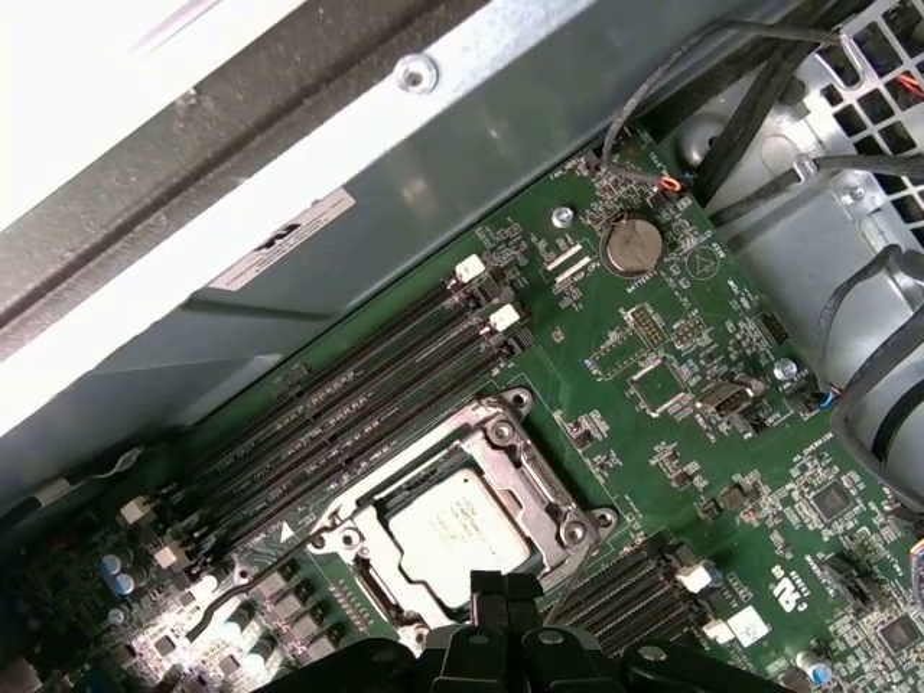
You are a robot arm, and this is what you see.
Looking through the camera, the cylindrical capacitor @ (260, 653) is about 8.4 inches away.
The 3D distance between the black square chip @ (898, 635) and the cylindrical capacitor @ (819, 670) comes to 1.5 inches.
